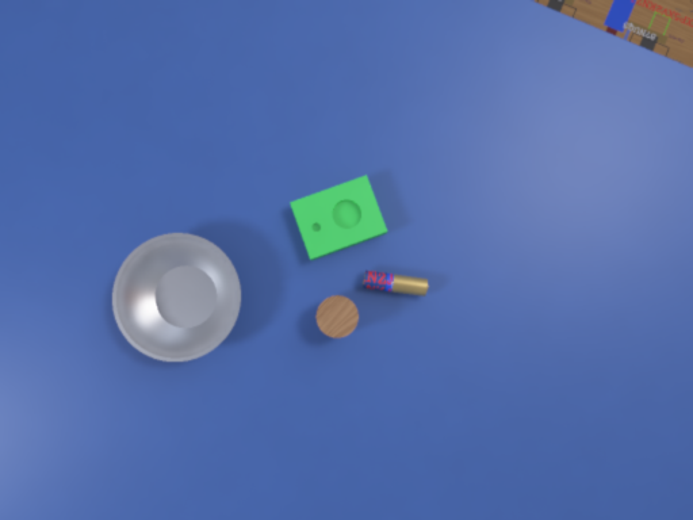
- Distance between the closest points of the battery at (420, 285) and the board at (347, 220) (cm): 2.3
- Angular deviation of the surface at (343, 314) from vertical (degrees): 90
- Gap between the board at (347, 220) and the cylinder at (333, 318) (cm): 3.3
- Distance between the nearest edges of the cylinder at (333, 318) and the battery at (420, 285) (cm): 1.4
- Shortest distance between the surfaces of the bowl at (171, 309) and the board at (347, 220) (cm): 5.7
